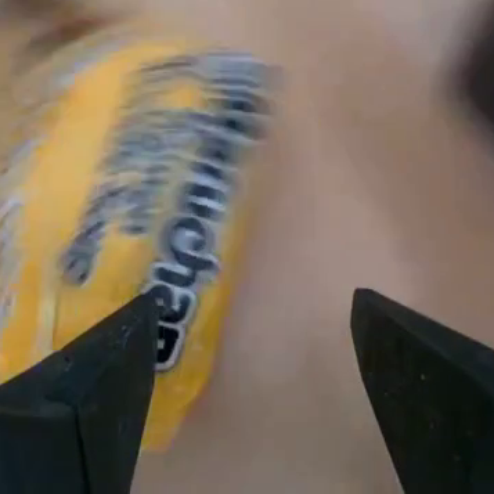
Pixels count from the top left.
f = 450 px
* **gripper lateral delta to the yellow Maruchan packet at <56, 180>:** left by 2.2 in
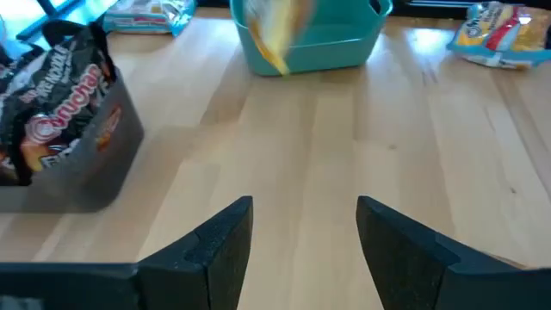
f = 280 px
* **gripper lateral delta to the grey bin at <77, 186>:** left by 7.5 in
